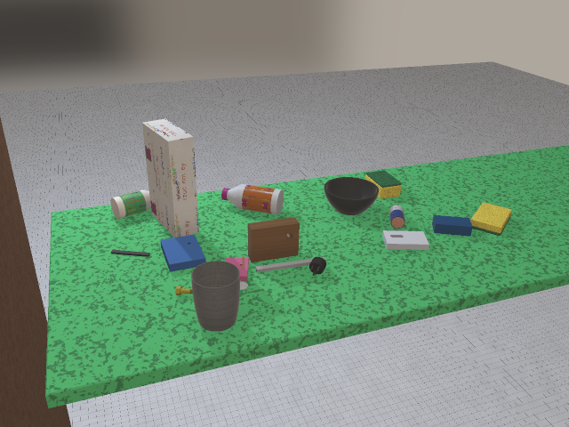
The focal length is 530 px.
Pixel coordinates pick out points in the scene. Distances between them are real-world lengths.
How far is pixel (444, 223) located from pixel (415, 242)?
4.3 inches
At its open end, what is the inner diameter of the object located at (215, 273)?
3.1 inches
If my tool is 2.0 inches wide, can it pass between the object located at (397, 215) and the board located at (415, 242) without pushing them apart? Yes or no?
no
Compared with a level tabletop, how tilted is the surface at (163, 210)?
90 degrees
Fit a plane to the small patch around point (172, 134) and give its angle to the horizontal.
0 degrees
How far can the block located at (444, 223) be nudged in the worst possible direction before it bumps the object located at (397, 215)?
2.7 inches
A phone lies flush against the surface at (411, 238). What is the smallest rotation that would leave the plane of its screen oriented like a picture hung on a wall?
90 degrees
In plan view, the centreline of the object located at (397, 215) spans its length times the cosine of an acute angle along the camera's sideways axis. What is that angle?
83 degrees
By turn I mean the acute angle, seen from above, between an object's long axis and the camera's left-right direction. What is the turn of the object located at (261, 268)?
17 degrees
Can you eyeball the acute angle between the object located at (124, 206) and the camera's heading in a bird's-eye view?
51 degrees
